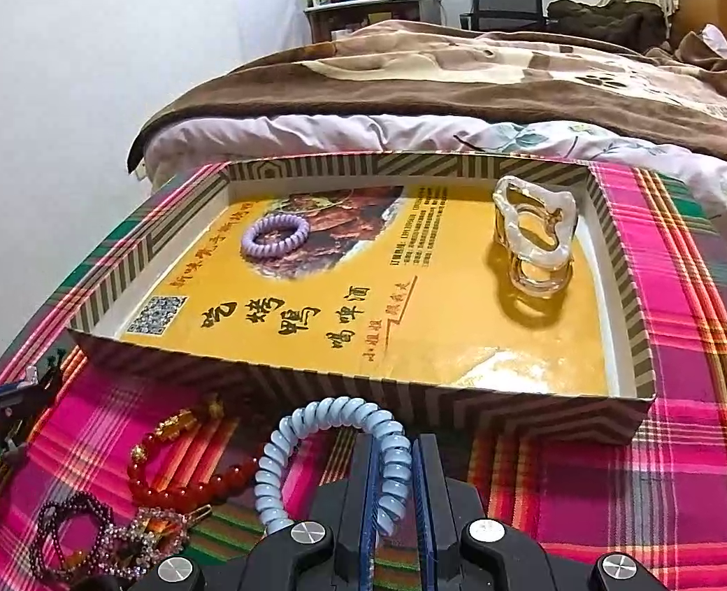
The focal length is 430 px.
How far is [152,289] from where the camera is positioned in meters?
0.306

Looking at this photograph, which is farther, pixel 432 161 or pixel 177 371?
pixel 432 161

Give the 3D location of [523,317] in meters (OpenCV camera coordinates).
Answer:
(0.087, 0.011, 0.224)

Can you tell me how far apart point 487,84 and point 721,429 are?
862 mm

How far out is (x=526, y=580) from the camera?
55 millimetres

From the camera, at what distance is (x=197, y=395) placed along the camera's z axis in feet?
0.712

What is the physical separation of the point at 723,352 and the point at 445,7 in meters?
2.875

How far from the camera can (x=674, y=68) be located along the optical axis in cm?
122.1

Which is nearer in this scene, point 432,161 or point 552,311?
point 552,311

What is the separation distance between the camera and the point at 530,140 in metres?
0.589

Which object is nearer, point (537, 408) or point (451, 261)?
point (537, 408)

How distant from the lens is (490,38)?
1.557 meters

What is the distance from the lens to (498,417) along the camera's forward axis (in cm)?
16.3

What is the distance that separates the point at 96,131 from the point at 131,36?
0.413m

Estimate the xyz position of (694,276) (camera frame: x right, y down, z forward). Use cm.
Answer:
(22.9, -2.0, 23.5)

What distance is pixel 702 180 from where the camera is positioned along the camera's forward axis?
48.7cm

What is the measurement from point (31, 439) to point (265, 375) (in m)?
0.182

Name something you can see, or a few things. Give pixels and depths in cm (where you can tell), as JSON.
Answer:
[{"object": "plaid cloth", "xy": [708, 430], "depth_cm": 15.0}, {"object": "purple coil tie", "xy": [275, 235]}, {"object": "shallow cardboard tray", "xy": [365, 392]}, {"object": "pale blue coil hair tie", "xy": [324, 422]}]
